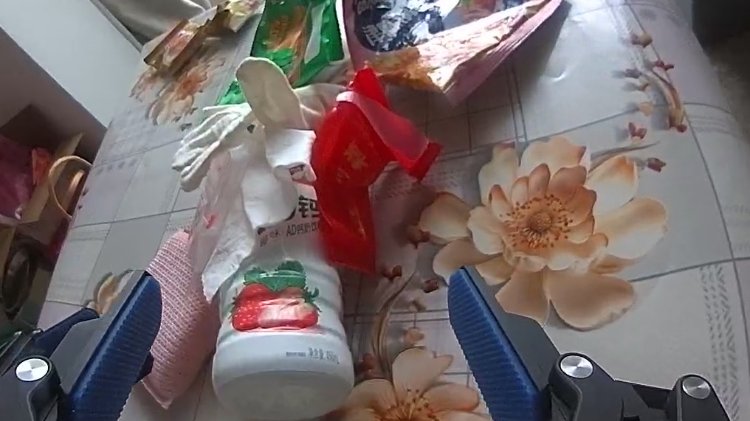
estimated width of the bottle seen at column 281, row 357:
5.7 centimeters.
